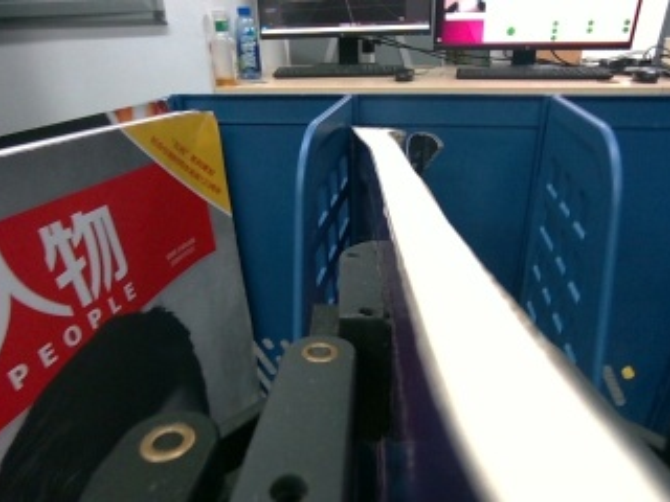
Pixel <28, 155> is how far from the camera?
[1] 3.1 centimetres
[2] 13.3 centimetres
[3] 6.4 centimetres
2

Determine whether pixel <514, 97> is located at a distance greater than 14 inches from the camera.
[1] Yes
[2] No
2

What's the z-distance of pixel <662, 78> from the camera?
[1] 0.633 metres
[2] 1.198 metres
2

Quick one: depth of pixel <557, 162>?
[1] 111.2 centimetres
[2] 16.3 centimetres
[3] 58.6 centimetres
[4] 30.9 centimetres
2

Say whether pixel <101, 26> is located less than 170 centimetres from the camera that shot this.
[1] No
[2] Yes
2

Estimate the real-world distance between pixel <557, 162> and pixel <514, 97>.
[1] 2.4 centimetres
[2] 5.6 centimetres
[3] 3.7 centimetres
3

